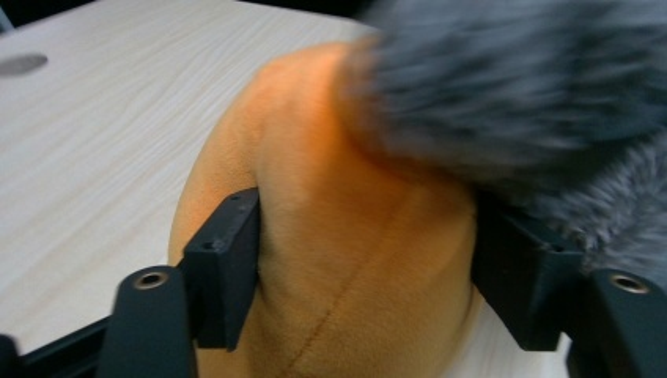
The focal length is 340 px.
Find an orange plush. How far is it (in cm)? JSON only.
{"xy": [367, 300], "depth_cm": 7.8}
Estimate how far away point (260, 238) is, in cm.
8.7
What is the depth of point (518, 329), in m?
0.07
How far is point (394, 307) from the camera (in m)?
0.08
